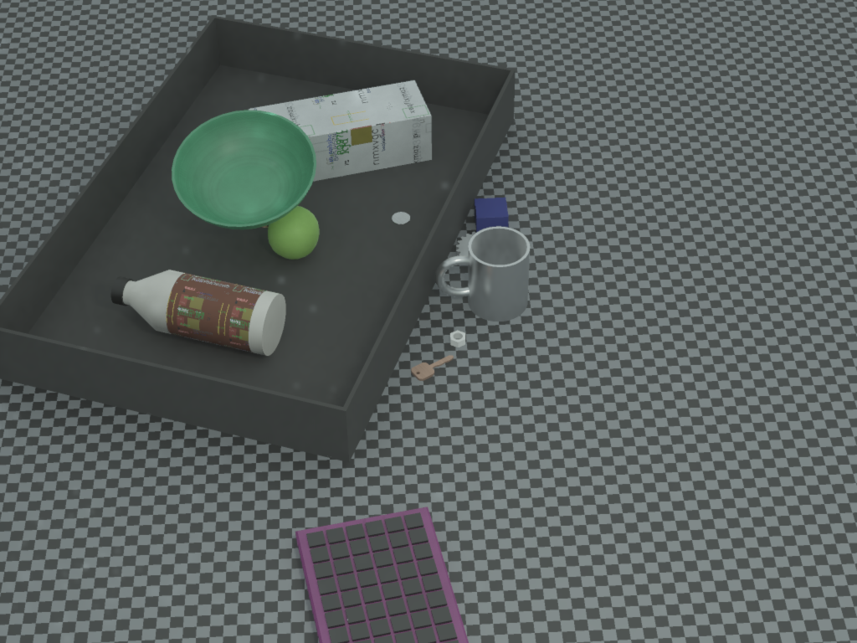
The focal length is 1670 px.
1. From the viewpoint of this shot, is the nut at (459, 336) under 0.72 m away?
No
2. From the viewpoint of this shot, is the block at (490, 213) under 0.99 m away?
No
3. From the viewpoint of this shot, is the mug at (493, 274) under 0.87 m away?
No
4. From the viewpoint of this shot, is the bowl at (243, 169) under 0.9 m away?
No
